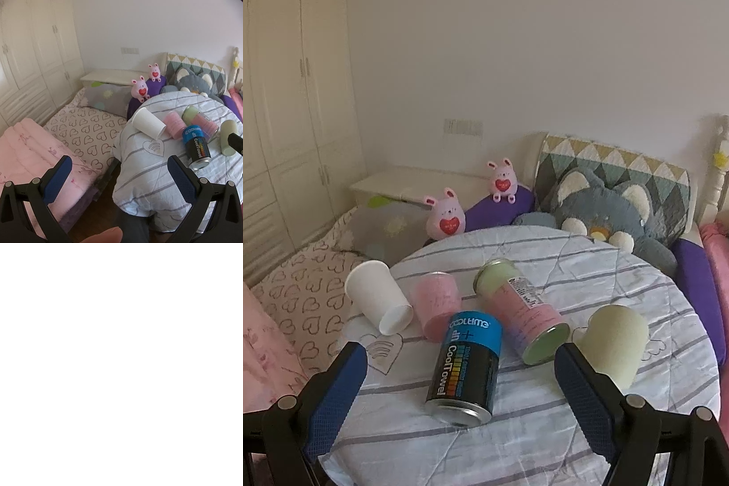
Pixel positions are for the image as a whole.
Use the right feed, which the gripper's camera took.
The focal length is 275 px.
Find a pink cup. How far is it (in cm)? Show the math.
Pixel: (434, 305)
Edges: (415, 314), (461, 298)
Size in pixels = √((461 - 415)² + (314 - 298)²) = 49 px
Physical size ≈ 6.1 cm
Distance = focal length × physical size / size in pixels = 275 × 6.1 / 49 = 34.2 cm
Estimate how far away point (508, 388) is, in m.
0.28
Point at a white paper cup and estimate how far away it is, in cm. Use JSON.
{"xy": [378, 296], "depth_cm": 33.8}
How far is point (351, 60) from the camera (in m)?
1.43
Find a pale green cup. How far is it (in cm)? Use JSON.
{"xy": [614, 345], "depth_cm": 24.0}
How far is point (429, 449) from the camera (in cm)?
23.1
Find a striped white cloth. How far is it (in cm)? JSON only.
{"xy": [510, 454], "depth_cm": 22.3}
